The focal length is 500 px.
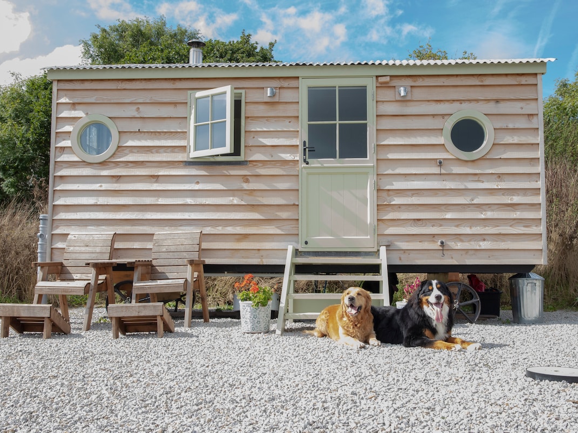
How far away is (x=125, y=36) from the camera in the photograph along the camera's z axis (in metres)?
21.0

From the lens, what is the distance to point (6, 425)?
2.37m

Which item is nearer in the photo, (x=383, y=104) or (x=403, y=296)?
(x=383, y=104)

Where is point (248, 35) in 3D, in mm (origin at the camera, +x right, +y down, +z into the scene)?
(-1368, -6179, 17028)

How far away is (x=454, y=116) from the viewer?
5918mm

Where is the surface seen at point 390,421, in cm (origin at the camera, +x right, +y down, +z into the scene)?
(47, 96, 231)

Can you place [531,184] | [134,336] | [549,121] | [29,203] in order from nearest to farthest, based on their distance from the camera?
[134,336] < [531,184] < [29,203] < [549,121]

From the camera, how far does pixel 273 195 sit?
6.06 m

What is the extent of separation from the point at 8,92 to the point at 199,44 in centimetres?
1583

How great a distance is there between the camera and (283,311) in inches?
197

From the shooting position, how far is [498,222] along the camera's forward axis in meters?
5.84

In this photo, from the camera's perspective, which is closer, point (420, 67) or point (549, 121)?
point (420, 67)

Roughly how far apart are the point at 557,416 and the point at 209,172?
468 centimetres

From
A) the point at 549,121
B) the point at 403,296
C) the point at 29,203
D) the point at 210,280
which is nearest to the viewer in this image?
the point at 403,296

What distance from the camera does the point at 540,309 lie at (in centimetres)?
575

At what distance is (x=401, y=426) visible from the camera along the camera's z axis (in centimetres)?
225

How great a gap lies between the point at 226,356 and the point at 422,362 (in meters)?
1.45

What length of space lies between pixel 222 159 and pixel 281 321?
2.24 m

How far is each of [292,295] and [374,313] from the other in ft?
3.56

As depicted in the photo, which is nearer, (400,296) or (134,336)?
(134,336)

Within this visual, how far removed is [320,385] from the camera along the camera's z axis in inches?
114

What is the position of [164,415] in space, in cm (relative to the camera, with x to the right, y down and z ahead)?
(-61, 98, 245)

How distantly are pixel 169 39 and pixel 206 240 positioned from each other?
1570 cm
